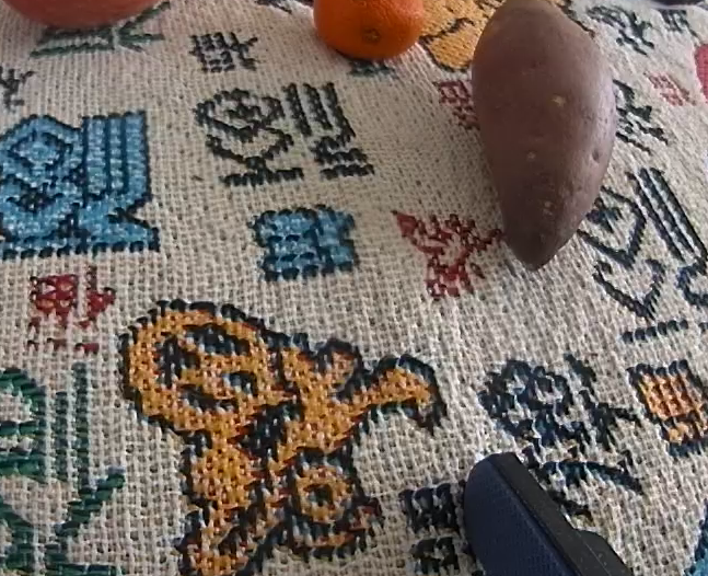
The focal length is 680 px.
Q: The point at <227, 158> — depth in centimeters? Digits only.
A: 16.0
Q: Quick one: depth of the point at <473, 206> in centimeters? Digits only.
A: 16.4
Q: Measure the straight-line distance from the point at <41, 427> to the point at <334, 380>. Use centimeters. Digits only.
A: 5.5
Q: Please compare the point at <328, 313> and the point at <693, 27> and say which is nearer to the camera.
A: point at <328, 313>
